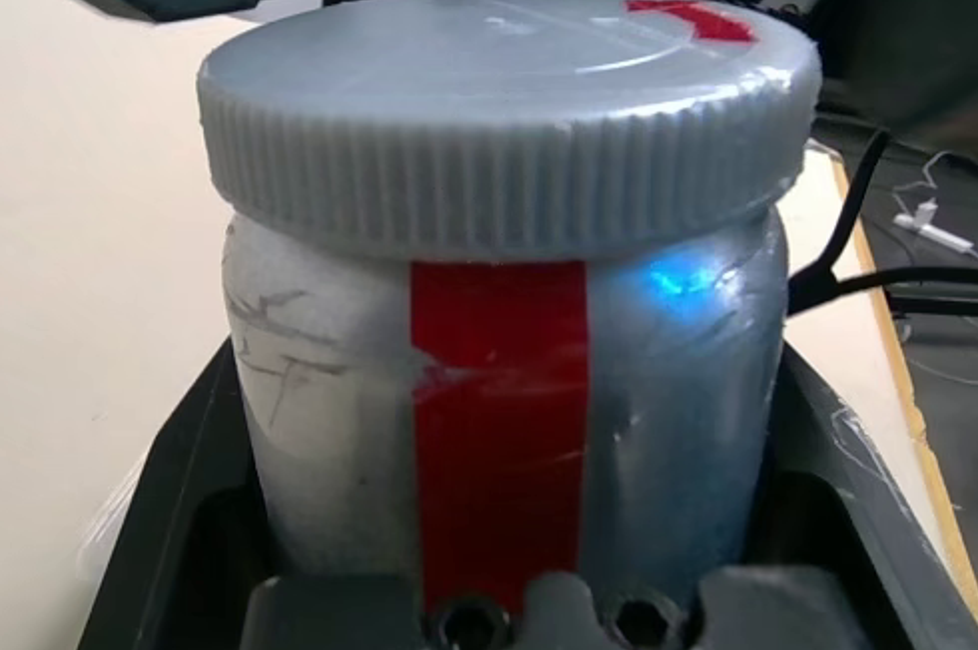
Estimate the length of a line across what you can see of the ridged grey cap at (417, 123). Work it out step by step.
Actual span ≈ 5.2 cm
Opposite edges: (204, 123), (809, 123)
Span in pixels = 809 - 204 = 605 px
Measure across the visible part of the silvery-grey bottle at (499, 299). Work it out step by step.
Actual span ≈ 5.3 cm
Opposite edges: (226, 299), (785, 299)
Span in pixels = 785 - 226 = 559 px
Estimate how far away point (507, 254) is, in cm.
6.1
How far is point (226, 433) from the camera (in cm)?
8.6
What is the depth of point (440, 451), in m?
0.066
